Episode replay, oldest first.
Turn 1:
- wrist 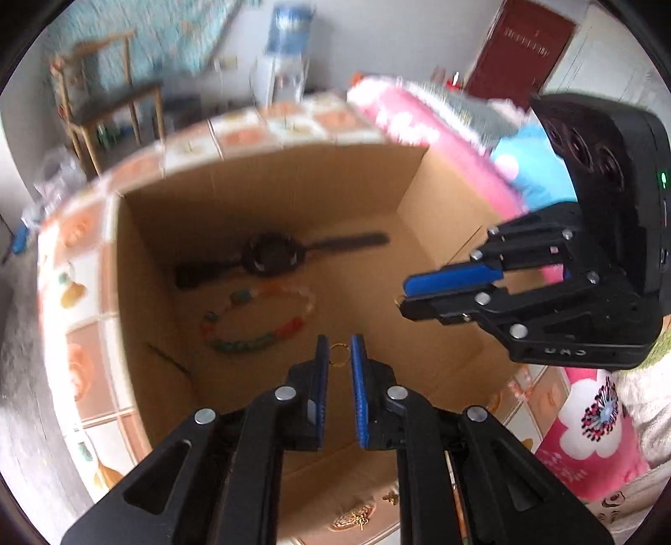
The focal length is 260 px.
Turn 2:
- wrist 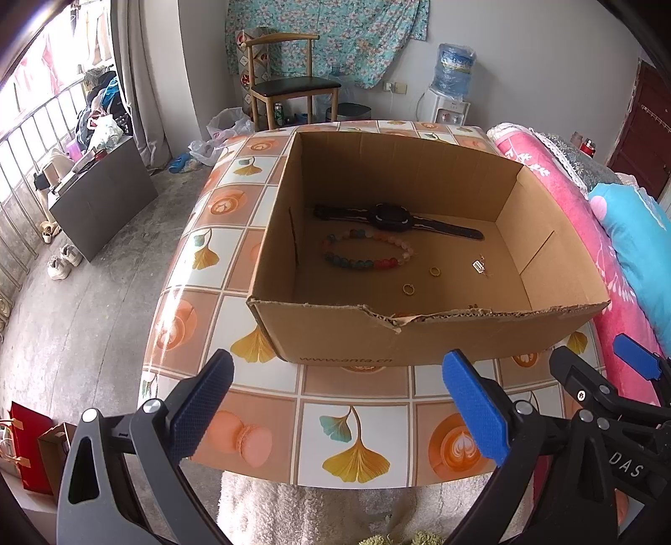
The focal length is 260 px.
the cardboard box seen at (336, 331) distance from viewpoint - 14.9 cm
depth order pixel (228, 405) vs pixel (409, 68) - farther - pixel (409, 68)
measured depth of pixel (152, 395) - 18.8 cm
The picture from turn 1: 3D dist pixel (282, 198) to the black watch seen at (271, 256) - 5.7 cm
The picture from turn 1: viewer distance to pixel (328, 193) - 24.4 cm
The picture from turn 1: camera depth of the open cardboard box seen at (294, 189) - 21.7 cm
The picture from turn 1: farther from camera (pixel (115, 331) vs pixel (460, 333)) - pixel (460, 333)
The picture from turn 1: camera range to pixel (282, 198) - 22.0 cm
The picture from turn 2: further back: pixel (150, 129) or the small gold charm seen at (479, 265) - pixel (150, 129)
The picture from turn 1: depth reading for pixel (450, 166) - 23.1 cm
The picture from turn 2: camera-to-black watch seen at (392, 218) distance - 30.4 cm
